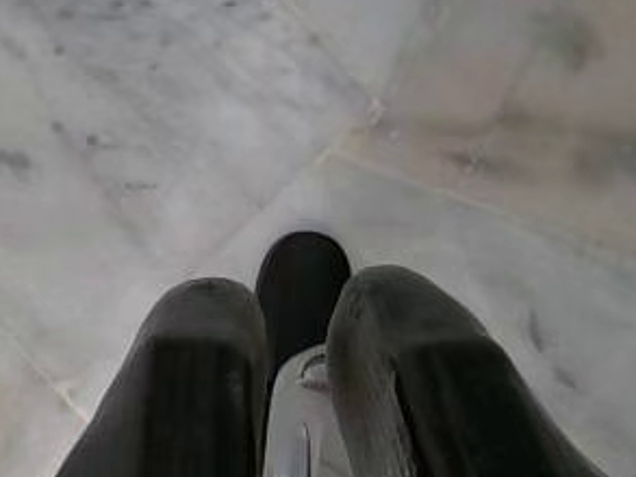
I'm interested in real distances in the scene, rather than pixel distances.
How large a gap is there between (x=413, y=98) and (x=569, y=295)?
0.193 m

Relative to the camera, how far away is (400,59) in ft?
2.234

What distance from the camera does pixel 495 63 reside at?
689 mm

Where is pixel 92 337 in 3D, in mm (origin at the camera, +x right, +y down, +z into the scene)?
(-173, 77, 661)

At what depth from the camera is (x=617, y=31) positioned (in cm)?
70.0

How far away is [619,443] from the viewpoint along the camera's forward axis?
69.8cm

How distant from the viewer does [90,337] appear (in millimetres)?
661

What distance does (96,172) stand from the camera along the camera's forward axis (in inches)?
25.97

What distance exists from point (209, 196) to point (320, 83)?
0.394 ft

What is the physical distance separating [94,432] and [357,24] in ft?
2.048

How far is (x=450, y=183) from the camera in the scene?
0.685 meters

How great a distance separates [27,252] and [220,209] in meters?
0.151

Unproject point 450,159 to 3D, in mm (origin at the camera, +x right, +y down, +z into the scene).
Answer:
(99, -59, 685)

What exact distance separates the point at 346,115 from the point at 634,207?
233 mm

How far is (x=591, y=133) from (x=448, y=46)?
12.8cm

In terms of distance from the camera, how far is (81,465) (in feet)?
0.265

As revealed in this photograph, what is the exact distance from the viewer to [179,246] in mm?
666

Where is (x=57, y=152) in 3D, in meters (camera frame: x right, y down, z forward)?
(-0.199, -0.064, 0.657)
